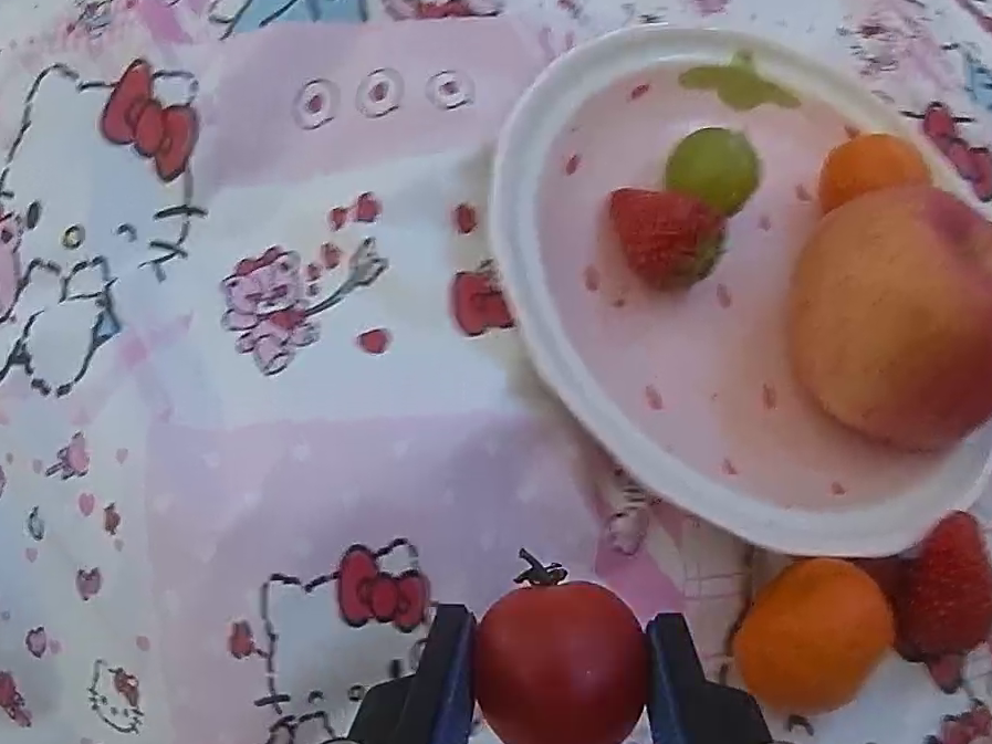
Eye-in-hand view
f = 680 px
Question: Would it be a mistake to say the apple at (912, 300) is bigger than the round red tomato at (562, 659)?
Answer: no

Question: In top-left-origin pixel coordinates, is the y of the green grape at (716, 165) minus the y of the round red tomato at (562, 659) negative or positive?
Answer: negative

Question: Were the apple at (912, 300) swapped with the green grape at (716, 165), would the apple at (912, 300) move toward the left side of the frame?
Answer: yes

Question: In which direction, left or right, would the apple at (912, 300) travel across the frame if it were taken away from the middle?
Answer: right

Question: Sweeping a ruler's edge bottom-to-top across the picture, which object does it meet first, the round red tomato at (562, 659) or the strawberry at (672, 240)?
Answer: the round red tomato

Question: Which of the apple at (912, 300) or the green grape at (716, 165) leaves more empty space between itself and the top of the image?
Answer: the apple

